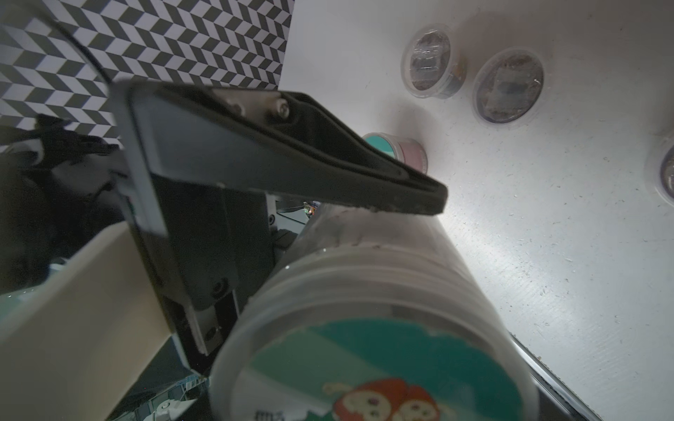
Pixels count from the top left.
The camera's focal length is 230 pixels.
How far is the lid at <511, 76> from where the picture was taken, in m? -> 0.226 meters
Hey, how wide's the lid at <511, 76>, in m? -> 0.060 meters
